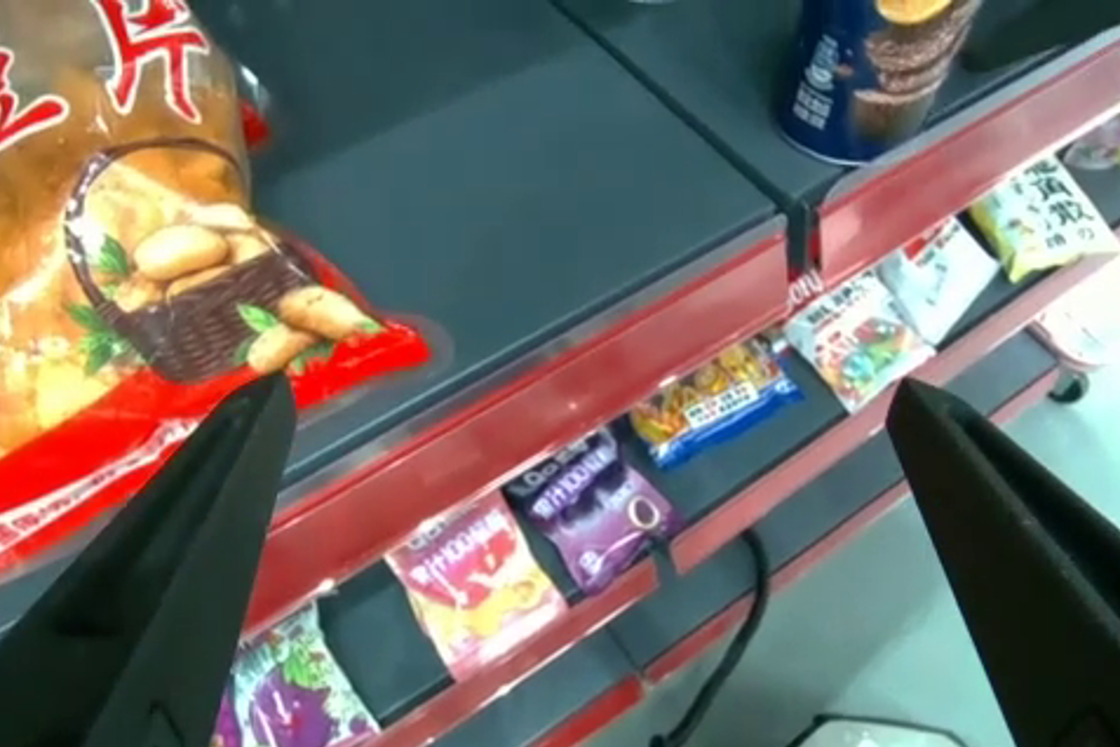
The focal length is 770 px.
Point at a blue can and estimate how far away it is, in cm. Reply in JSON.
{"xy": [876, 45], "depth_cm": 29.4}
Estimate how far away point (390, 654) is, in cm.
65.1
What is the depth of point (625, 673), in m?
1.035
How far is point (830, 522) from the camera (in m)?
1.134
